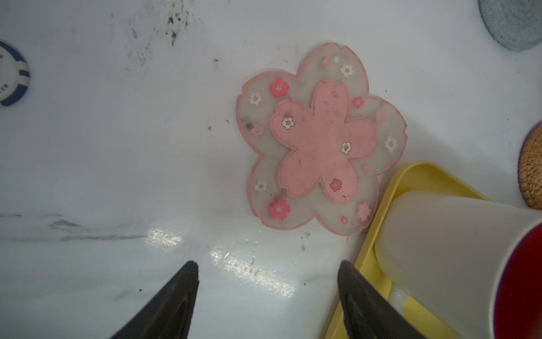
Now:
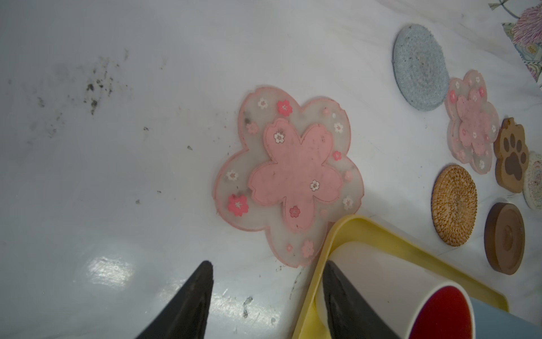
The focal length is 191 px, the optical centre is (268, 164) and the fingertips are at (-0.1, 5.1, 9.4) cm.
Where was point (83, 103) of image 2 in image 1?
[166, 34]
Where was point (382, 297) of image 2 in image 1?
[462, 238]
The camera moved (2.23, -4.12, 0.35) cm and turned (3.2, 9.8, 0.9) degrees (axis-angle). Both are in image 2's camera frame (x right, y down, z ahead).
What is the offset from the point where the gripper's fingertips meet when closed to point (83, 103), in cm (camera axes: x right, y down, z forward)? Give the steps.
In image 1: (166, 34)
Lens distortion: small, but non-square pixels can throw off triangulation
Estimated depth ≈ 12.4 cm
Right of the camera ≈ -12.0 cm
Down from the camera ≈ -3.7 cm
Offset = (right, down, depth) - fingertips = (-12.0, -3.7, 12.4) - (-0.1, 5.1, 9.4) = (-11.9, -8.8, 3.0) cm
If I closed now, would that point be between the fingertips? no
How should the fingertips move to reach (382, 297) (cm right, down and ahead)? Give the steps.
In image 1: (462, 238)
Lens distortion: small
With the camera's turn undone = (462, 238) rotated by (-3.2, -9.8, -0.9) degrees = (409, 237)
Disparity in y = 237 - 297 = -60 px
Pixels from centre = 237 - 164 = 73 px
Depth = (focal length × move down - pixels from centre × move ahead) / disparity = (191 × (-4.12) - 73 × 0.35) / (-60) = (-786.92 - 25.55) / (-60) = -812.47 / (-60) = 13.5 cm
Right of the camera ≈ 8.1 cm
Down from the camera ≈ 8.8 cm
Offset = (right, down, depth) - fingertips = (8.1, 8.8, 13.5) - (-0.1, 5.1, 9.4) = (8.2, 3.7, 4.1) cm
If I closed now, would that point be between the fingertips? no
